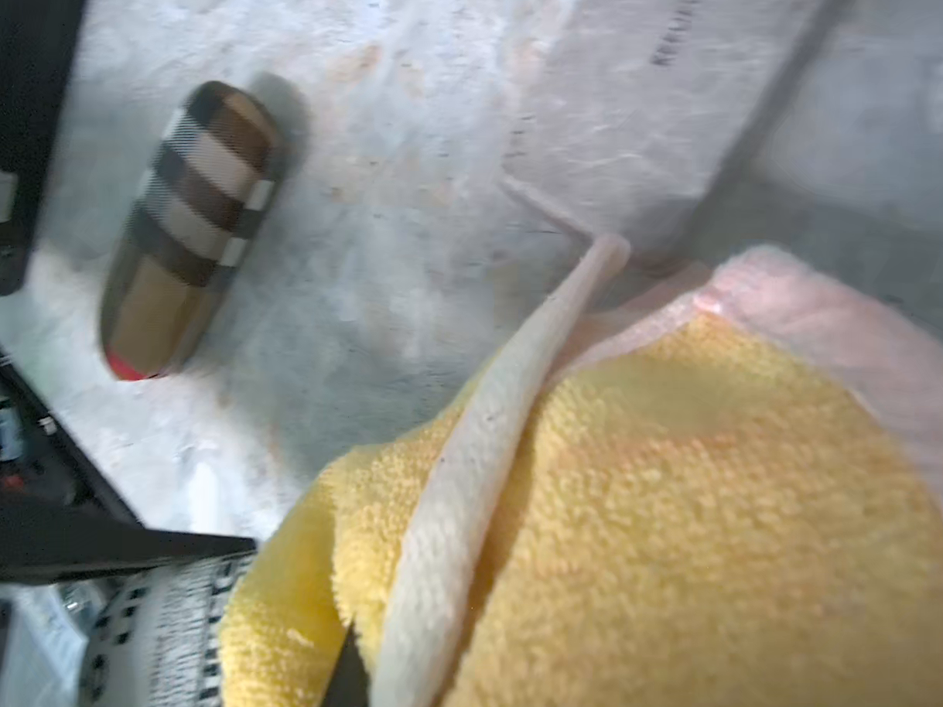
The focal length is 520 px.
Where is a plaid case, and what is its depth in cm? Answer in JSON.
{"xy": [211, 181], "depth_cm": 25.7}
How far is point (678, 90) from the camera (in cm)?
15.7
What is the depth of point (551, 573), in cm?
7.7
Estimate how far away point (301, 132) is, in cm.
27.6
